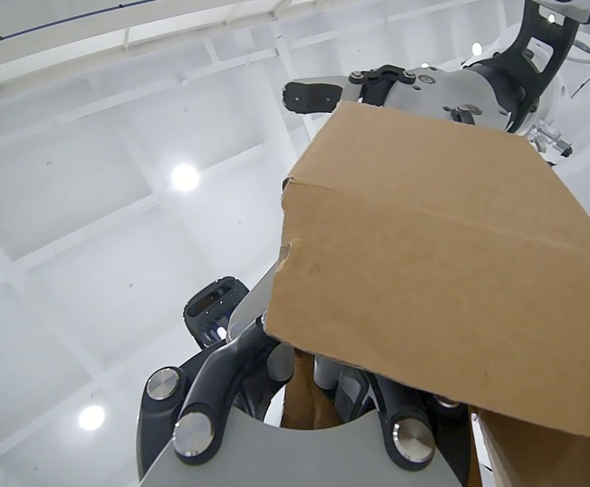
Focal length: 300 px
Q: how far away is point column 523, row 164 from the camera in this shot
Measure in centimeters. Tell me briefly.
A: Point column 523, row 164 is at a depth of 8.6 cm.
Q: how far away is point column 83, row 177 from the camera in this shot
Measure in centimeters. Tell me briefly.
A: Point column 83, row 177 is at a depth of 284.1 cm.
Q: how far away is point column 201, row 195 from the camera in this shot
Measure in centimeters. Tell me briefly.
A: Point column 201, row 195 is at a depth of 317.2 cm.
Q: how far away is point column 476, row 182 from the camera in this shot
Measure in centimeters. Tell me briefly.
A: Point column 476, row 182 is at a depth of 7.7 cm.
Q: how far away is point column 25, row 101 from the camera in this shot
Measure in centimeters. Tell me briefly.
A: Point column 25, row 101 is at a depth of 259.6 cm.
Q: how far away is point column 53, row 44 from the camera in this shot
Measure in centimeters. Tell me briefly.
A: Point column 53, row 44 is at a depth of 225.5 cm.
